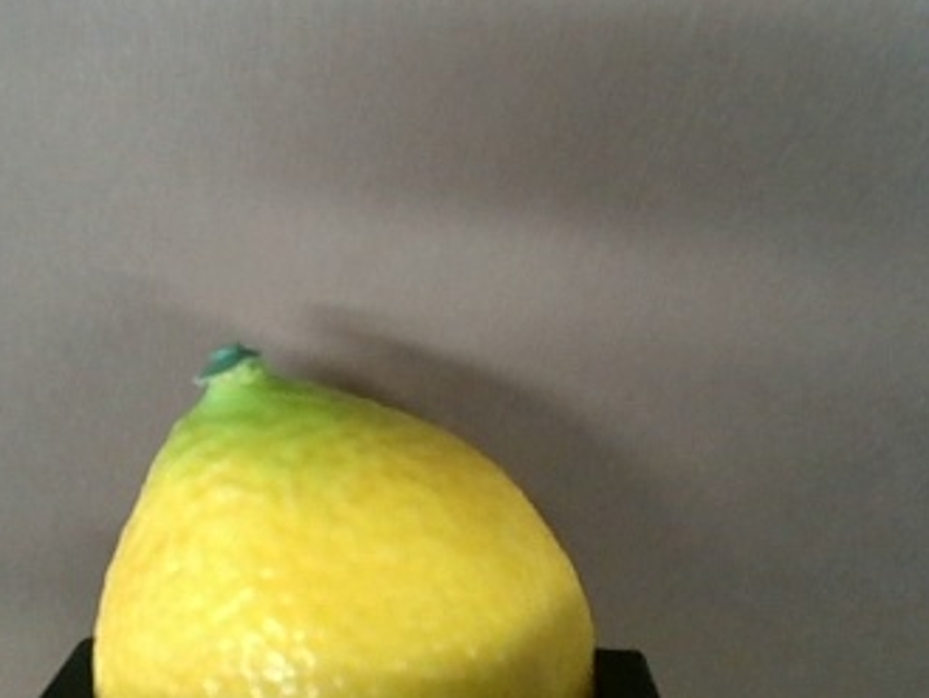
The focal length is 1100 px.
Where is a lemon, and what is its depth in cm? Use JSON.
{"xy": [343, 631], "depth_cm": 12.2}
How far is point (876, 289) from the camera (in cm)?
15.8
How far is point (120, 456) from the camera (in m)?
0.173
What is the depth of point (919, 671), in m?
0.174
